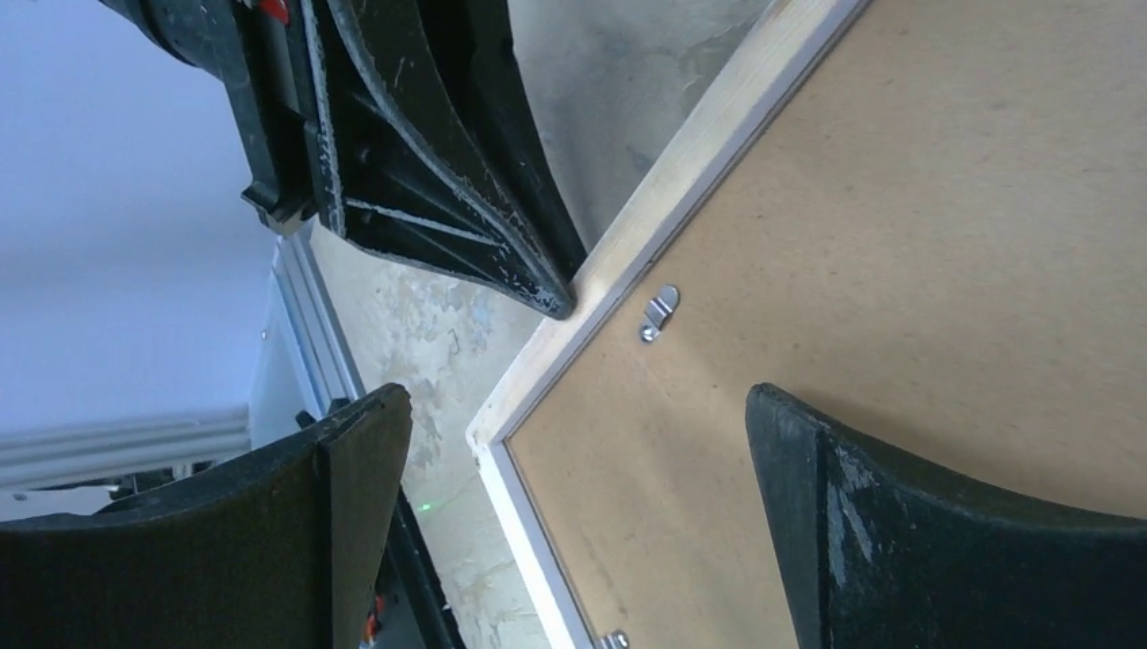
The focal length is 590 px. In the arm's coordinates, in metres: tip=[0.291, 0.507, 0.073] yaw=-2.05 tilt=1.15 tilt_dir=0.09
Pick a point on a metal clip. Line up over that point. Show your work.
Metal clip: pixel (663, 304)
Going straight down, the gripper lands at: (700, 381)
Gap right in the image ≈ -0.012 m
Gap up in the image ≈ 0.023 m
Image right, in the arm's axes = (cos(yaw), sin(yaw)) = (cos(-2.05), sin(-2.05)) = (-0.461, -0.887)
Image up, in the arm's axes = (-sin(yaw), cos(yaw)) = (0.887, -0.461)
Move = gap right · image right + gap up · image up = -0.012 · (-0.461, -0.887) + 0.023 · (0.887, -0.461) = (0.026, 0.000) m
Goal = tip + move = (0.291, 0.507) + (0.026, 0.000) = (0.317, 0.507) m
Distance to move = √(0.026² + 0.000²) = 0.026 m
Lined up before the move (within 0.02 m)? 0.026 ≥ 0.02, so no
